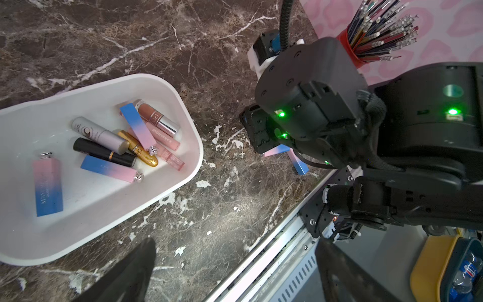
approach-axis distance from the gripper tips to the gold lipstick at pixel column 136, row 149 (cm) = 17.9
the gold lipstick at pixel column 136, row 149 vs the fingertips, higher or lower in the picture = higher
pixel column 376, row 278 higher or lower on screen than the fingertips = lower
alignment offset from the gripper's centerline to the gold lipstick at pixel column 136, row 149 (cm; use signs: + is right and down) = [-15.7, 3.2]
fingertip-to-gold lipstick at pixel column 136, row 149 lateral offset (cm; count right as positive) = -15.7
